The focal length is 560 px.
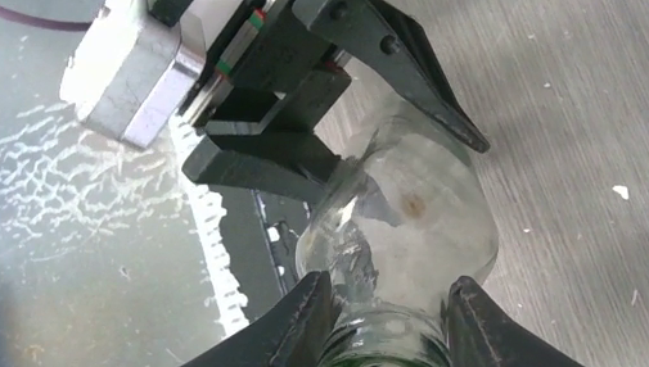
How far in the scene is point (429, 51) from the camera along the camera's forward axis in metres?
0.295

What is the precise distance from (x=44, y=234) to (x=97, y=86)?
1.550 feet

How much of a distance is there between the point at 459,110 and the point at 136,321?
1.238 ft

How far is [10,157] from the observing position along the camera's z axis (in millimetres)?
629

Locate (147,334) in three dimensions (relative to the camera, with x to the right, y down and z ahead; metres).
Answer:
(-0.156, 0.136, 0.513)

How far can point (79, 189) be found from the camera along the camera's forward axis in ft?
1.873

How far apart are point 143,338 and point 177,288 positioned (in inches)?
2.46

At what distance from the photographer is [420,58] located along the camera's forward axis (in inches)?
11.29

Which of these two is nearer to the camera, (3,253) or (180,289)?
(180,289)

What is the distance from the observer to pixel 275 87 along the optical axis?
0.831 feet

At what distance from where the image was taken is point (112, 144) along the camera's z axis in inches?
21.72

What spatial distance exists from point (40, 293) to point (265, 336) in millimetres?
569

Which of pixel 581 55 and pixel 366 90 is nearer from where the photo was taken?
pixel 581 55

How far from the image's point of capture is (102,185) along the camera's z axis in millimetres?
554

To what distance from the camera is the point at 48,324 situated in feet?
1.912

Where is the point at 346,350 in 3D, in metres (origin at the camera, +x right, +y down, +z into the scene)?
(0.005, 0.035, 0.115)

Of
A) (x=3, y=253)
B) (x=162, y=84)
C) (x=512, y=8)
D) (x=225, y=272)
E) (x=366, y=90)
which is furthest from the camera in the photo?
(x=3, y=253)

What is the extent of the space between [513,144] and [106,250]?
38.8cm

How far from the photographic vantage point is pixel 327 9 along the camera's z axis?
0.694 ft

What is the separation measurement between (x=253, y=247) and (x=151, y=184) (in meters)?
0.126

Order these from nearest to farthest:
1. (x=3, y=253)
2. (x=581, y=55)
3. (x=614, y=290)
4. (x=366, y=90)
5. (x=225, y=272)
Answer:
(x=614, y=290), (x=581, y=55), (x=366, y=90), (x=225, y=272), (x=3, y=253)

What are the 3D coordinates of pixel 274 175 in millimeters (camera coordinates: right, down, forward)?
(-22, -4, 262)

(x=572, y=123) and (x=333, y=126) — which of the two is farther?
(x=333, y=126)
